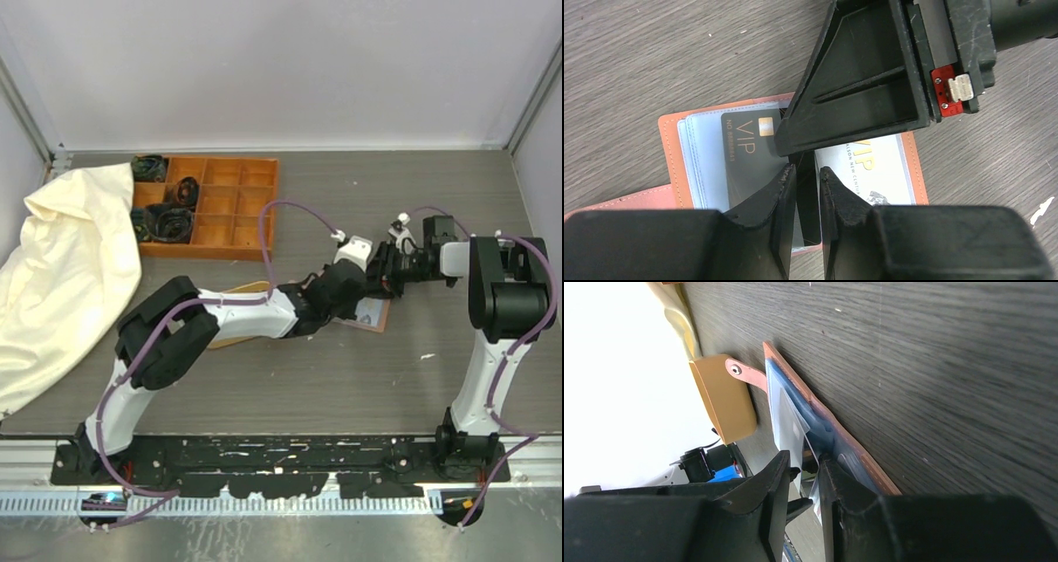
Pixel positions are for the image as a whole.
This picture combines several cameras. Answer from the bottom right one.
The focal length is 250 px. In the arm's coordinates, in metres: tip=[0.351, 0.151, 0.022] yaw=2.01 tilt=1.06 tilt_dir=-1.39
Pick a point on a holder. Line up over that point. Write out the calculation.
Holder: pixel (820, 407)
Spot straight below the gripper: (803, 455)
Error right in the image: about 0.005 m
Error up in the image: about 0.033 m
Image right, in the arm's axes = (cos(yaw), sin(yaw)) = (cos(2.01), sin(2.01)) = (-0.425, 0.905)
Image up, in the arm's axes = (-sin(yaw), cos(yaw)) = (-0.905, -0.425)
Move = error right * image right + error up * image up = 0.005 * (-0.425, 0.905) + 0.033 * (-0.905, -0.425) = (-0.032, -0.010) m
Goal = tip + move = (0.351, 0.151) + (-0.032, -0.010) = (0.319, 0.141) m
Length of the move = sqrt((-0.032)^2 + (-0.010)^2) = 0.034 m
Lined up before moving (within 0.02 m)? 0.034 >= 0.02, so no
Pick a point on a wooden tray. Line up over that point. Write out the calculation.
Wooden tray: pixel (724, 398)
Spot straight below the gripper: (803, 455)
Error right in the image: about -0.133 m
Error up in the image: about -0.026 m, ignoring height (the point only appears above the landing spot because of the viewpoint)
Image right, in the arm's axes = (cos(yaw), sin(yaw)) = (cos(2.01), sin(2.01)) = (-0.425, 0.905)
Image up, in the arm's axes = (-sin(yaw), cos(yaw)) = (-0.905, -0.425)
Move = error right * image right + error up * image up = -0.133 * (-0.425, 0.905) + (-0.026) * (-0.905, -0.425) = (0.080, -0.109) m
Goal = tip + move = (0.351, 0.151) + (0.080, -0.109) = (0.431, 0.042) m
Length of the move = sqrt(0.080^2 + (-0.109)^2) = 0.135 m
Lined up before moving (within 0.02 m)? 0.135 >= 0.02, so no
